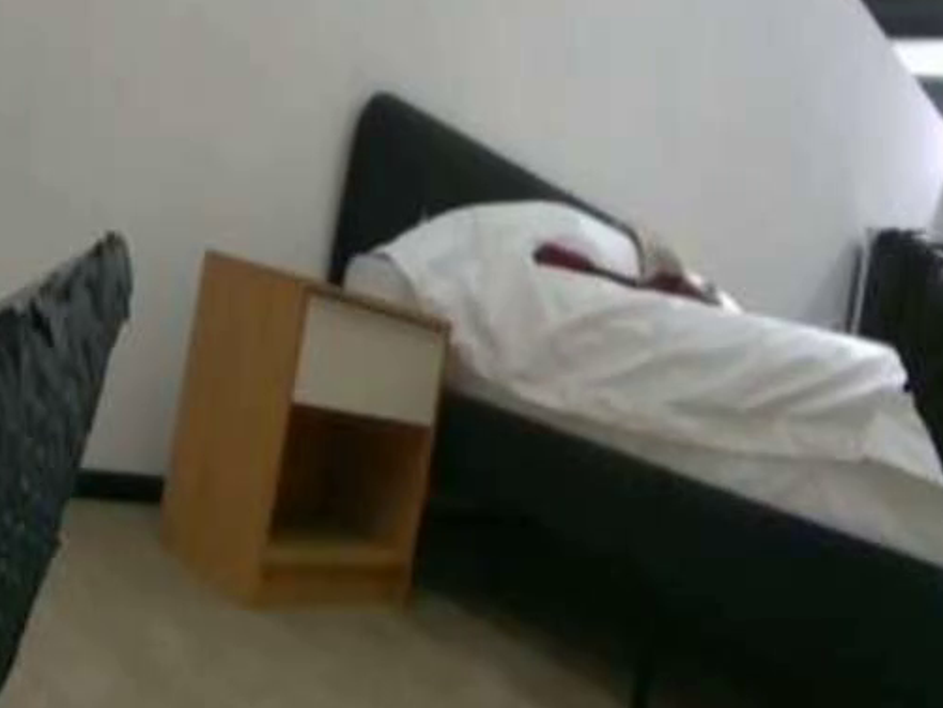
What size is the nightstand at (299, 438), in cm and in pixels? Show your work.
True span ≈ 45.9 cm
Edge pixels: (178, 418), (428, 460)
Apparent span = √((428 − 178)² + (460 − 418)²) = 254 px
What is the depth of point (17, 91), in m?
1.632
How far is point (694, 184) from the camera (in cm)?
318.7
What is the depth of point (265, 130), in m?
2.002
